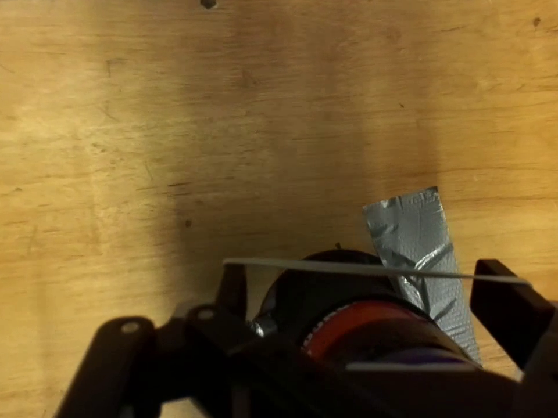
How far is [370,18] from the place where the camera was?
0.25 meters

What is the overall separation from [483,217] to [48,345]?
0.908ft

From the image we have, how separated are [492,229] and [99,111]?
0.25 m

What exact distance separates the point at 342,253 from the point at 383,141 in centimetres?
7.3

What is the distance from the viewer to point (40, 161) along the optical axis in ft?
0.82

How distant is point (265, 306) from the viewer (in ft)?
0.84

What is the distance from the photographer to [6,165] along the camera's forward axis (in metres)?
0.25

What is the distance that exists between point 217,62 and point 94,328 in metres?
0.17

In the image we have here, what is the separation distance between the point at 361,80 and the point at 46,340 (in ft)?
0.80

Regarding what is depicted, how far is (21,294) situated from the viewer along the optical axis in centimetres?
25.4

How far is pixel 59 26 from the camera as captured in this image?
0.803ft

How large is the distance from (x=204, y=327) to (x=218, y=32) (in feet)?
0.65

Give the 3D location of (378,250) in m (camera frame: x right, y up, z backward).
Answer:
(0.061, -0.026, -0.262)

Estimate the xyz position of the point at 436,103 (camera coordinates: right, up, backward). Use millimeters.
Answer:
(96, 64, -259)

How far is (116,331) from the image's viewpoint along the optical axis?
10.3cm

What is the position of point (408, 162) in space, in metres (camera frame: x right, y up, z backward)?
(0.079, 0.028, -0.260)

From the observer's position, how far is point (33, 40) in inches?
9.62

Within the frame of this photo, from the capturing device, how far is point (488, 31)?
257mm
